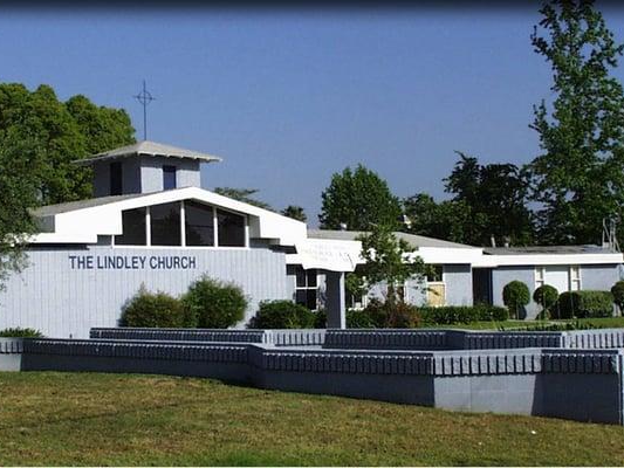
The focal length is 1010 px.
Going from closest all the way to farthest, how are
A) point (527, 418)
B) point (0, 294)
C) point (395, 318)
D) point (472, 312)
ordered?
point (527, 418) < point (0, 294) < point (395, 318) < point (472, 312)

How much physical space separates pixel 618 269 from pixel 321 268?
19.1 meters

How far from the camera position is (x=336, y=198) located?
64.3 metres

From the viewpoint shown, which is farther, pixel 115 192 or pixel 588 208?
pixel 588 208

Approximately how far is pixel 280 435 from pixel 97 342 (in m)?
6.93

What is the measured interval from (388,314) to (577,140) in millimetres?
29613

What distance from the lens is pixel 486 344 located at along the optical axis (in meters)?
14.8

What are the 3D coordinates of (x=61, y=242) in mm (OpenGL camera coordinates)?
(-6214, -218, -25045)

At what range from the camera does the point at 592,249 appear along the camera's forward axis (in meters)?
45.2

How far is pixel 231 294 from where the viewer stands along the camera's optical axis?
93.6ft

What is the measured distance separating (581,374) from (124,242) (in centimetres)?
1801

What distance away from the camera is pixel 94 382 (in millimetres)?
13642

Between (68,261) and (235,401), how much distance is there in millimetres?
15138

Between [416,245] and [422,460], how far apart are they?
30.1 m

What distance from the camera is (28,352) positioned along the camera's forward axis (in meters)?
16.9

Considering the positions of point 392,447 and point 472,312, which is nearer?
point 392,447

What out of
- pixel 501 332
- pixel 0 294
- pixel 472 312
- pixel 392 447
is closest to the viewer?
pixel 392 447

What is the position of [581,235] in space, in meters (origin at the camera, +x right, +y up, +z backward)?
(15.96, -0.10, -60.28)

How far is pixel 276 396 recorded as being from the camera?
11.7 meters

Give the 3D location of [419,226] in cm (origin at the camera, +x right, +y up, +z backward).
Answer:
(704, 50, -6635)

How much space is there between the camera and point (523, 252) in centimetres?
4325

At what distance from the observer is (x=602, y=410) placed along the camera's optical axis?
10698 millimetres

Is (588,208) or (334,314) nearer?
(334,314)
